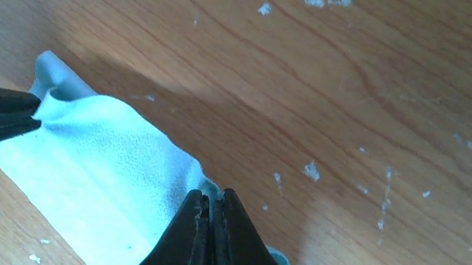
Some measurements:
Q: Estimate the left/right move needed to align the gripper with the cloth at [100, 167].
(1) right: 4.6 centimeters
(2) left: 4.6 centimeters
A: (2) left: 4.6 centimeters
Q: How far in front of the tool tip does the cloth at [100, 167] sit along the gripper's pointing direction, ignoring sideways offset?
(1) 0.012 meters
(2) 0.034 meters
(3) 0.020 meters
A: (2) 0.034 meters
